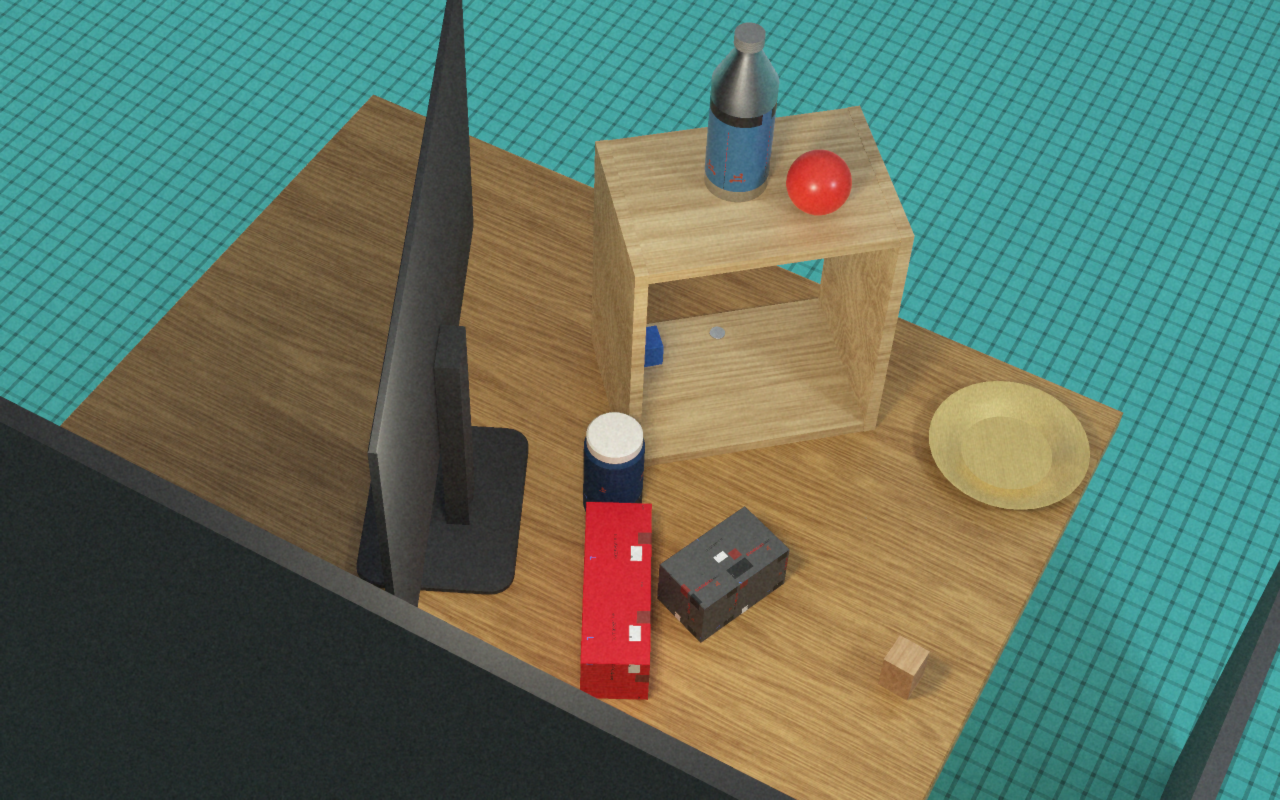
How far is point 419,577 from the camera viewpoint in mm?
1945

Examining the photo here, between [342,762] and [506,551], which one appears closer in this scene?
[342,762]

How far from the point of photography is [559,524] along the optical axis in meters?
2.17

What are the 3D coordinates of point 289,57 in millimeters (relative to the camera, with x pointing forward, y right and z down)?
(3591, -636, -622)

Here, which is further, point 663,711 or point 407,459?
point 663,711

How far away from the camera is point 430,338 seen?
6.276ft

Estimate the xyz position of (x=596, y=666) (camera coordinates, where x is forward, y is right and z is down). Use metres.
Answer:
(1.989, -0.044, 0.268)

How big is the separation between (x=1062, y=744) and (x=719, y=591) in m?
0.93

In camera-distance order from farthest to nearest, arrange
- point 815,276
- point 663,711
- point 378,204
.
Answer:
point 815,276
point 378,204
point 663,711

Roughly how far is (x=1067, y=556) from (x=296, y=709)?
1.60 m

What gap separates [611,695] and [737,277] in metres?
0.60

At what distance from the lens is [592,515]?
2096 millimetres

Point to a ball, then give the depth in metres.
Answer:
(819,182), 1.977 metres

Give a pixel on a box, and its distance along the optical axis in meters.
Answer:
(722,574), 2.059 meters

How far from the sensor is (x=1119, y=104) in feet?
11.75

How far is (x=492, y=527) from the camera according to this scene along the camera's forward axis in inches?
84.88

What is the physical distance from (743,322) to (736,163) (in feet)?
1.25

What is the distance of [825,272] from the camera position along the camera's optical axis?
232.1 cm

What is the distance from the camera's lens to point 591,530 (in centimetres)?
208.4
